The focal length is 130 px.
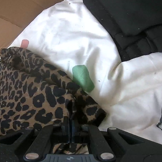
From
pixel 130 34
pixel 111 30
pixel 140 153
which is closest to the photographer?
pixel 140 153

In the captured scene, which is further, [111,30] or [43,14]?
[43,14]

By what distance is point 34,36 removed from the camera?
1.010ft

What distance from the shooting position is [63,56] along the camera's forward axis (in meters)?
0.225

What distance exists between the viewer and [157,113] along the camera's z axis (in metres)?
0.122

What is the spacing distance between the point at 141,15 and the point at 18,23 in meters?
0.391

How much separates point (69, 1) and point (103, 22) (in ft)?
0.507

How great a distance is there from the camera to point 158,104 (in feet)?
0.408

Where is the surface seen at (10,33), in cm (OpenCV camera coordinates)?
(-26.0, -18.5, 40.0)

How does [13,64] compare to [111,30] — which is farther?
[13,64]

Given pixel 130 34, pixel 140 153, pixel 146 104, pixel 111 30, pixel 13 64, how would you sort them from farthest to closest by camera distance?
pixel 13 64 → pixel 111 30 → pixel 130 34 → pixel 146 104 → pixel 140 153

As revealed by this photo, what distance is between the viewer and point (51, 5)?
33.6 cm

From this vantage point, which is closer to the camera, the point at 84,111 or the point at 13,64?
the point at 84,111

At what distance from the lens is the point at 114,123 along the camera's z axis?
13.9 cm

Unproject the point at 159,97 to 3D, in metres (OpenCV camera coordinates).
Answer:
(0.092, 0.017, 0.127)

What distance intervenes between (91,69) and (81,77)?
0.019 meters

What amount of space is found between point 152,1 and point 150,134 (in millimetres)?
176

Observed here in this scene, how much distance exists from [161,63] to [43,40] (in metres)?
0.249

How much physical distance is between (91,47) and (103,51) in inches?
0.92

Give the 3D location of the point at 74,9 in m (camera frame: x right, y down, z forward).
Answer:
(-0.011, -0.162, 0.254)

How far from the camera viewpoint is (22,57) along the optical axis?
0.872ft

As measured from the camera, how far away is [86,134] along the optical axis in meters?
0.089

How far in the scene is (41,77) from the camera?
200 mm
